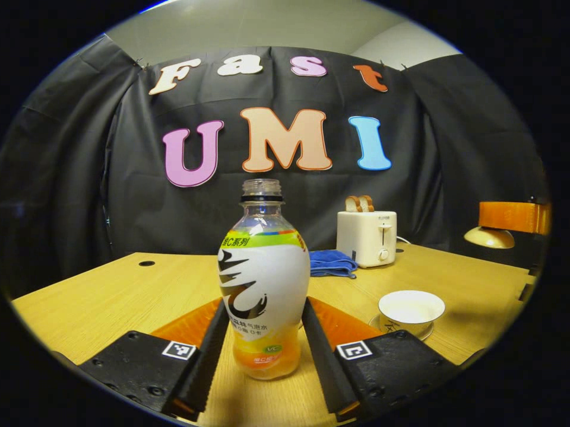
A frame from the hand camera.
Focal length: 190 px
At what distance from the camera does pixel (257, 80) appear?
62.2 centimetres.
What's the camera depth reading for pixel (392, 296)?
17.6 centimetres.
In this picture, how far from the camera is pixel (229, 185)?
63.5 centimetres.
Which is further off, pixel (356, 158) or pixel (371, 217)?
Pixel (356, 158).
Tell me if pixel (342, 123) is farther away than pixel (162, 247).
Yes.
